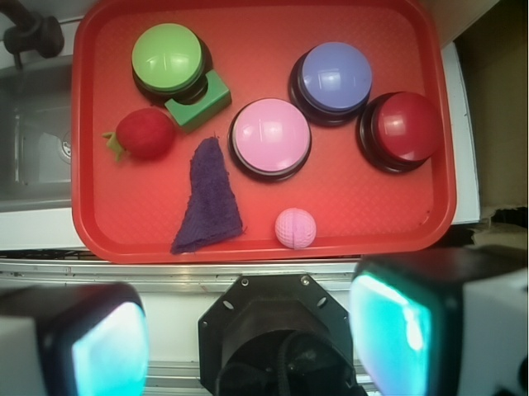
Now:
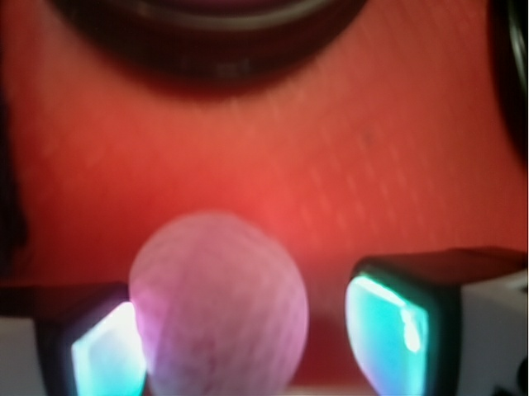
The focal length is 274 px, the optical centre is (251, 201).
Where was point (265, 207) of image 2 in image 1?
[300, 206]
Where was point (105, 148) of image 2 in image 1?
[259, 200]
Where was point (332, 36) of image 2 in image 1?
[308, 157]
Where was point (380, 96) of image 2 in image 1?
[326, 168]
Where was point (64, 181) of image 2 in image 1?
[251, 209]
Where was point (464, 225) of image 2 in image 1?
[372, 198]
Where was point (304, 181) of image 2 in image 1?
[310, 197]
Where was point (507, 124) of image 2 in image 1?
[377, 161]
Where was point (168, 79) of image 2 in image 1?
[269, 180]
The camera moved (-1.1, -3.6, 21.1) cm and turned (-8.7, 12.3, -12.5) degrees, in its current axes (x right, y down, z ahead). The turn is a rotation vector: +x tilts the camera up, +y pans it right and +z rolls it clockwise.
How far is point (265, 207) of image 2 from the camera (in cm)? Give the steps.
Match in image 1: (300, 206)
Lens distortion: small
Without the rotation = (300, 206) rotated by (8.7, -12.3, 12.5) degrees = (243, 169)
Disparity in y = 169 - 207 = -38 px
Pixels from centre = 169 - 201 = -32 px
Depth = (focal length * move down - pixels from centre * move ahead) / disparity = (274 * (-3.6) - (-32) * 21.1) / (-38) = (-986.4 - (-675.2)) / (-38) = -311.2 / (-38) = 8.2 cm
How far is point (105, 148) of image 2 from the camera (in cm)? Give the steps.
Match in image 1: (259, 200)
Lens distortion: small
Without the rotation = (259, 200) rotated by (8.7, -12.3, 12.5) degrees = (204, 153)
Disparity in x = 204 - 105 = 99 px
Pixels from centre = 204 - 251 = -47 px
Depth = (focal length * move right - pixels from centre * move ahead) / disparity = (274 * (-1.1) - (-47) * 21.1) / 99 = (-301.4 - (-991.7)) / 99 = 690.3 / 99 = 7.0 cm
